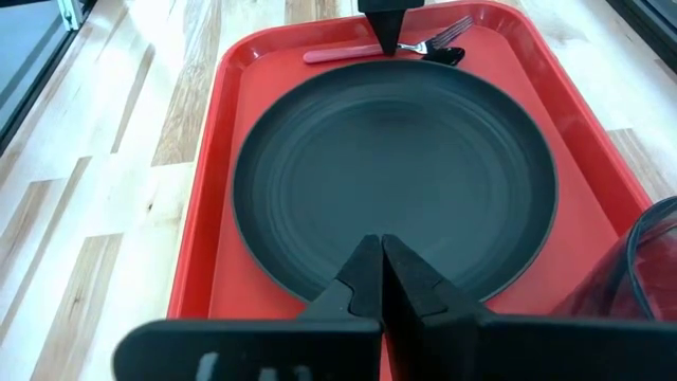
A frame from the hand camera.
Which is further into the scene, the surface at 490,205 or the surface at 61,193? The surface at 61,193.
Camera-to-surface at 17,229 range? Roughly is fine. 322 mm.
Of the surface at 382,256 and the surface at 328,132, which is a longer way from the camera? The surface at 328,132.
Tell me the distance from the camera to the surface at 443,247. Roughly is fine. 256 mm.
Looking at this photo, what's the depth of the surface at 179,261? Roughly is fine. 260 mm.
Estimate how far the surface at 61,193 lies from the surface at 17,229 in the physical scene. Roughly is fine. 47 mm.
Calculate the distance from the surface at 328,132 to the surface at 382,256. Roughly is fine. 258 mm.
